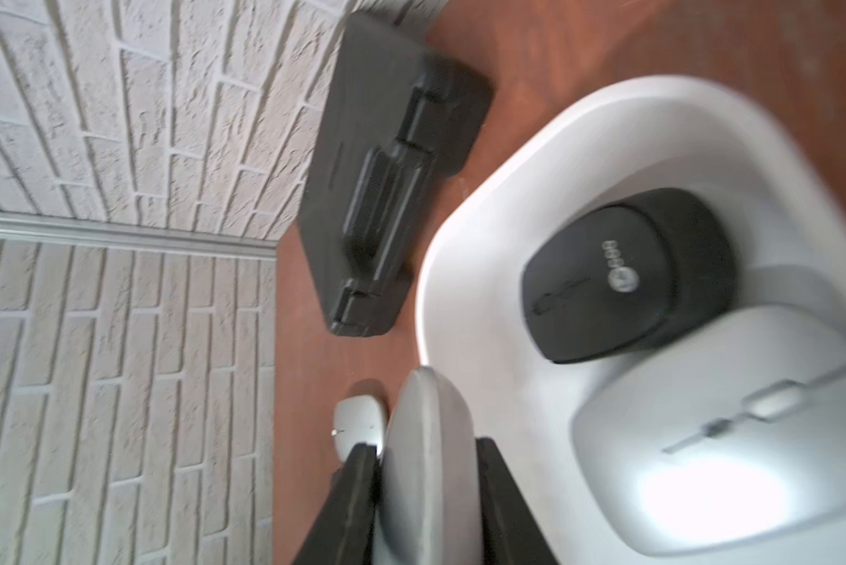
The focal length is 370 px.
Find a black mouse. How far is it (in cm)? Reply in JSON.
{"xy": [632, 275], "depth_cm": 14.5}
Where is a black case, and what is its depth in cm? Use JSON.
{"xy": [407, 102], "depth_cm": 24.7}
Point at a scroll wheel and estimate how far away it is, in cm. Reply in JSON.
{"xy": [779, 400], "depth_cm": 11.2}
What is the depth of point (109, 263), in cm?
71.0
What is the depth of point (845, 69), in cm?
12.2
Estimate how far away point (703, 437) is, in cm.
12.6
